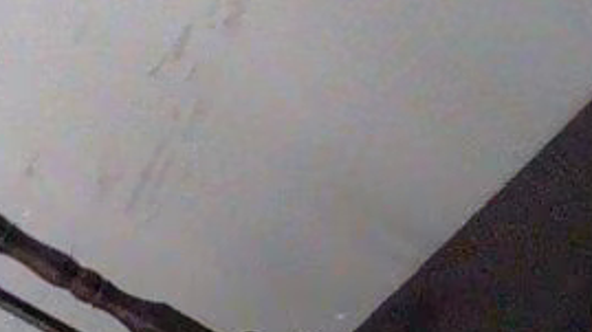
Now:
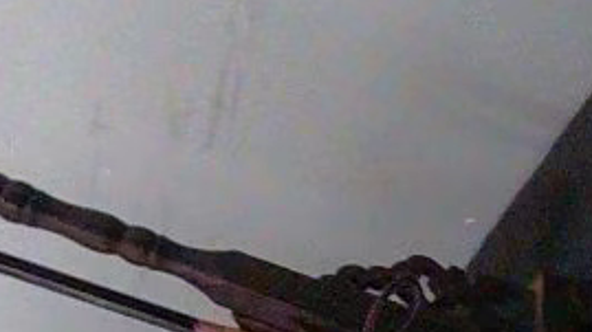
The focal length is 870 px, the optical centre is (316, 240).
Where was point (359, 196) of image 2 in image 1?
[250, 278]
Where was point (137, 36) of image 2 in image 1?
[90, 104]
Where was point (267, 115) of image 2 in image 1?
[186, 194]
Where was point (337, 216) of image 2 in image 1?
[227, 292]
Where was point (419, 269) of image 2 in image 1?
out of view
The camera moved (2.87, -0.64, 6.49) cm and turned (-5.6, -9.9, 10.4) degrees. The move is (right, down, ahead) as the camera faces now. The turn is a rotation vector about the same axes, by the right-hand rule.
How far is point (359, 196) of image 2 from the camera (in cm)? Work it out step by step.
Match in image 1: (250, 278)
Lens distortion: small
Without the rotation = (250, 278) rotated by (5.6, 9.9, -10.4) degrees = (400, 191)
Disparity in x = 400 - 359 = 41 px
Pixels from centre = 400 - 316 = 84 px
Depth = (focal length · move right - pixels from centre · move ahead) / disparity = (870 · 2.87 - 84 · 6.49) / 41 = (2496.9 - 545.16) / 41 = 1951.74 / 41 = 47.6 cm
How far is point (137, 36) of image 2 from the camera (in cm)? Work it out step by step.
Match in image 1: (90, 104)
Lens distortion: small
Without the rotation = (90, 104) rotated by (5.6, 9.9, -10.4) degrees = (214, 51)
Disparity in x = 214 - 137 = 77 px
Pixels from centre = 214 - 316 = -102 px
Depth = (focal length · move right - pixels from centre · move ahead) / disparity = (870 · 2.87 - (-102) · 6.49) / 77 = (2496.9 - (-661.98)) / 77 = 3158.88 / 77 = 41.0 cm
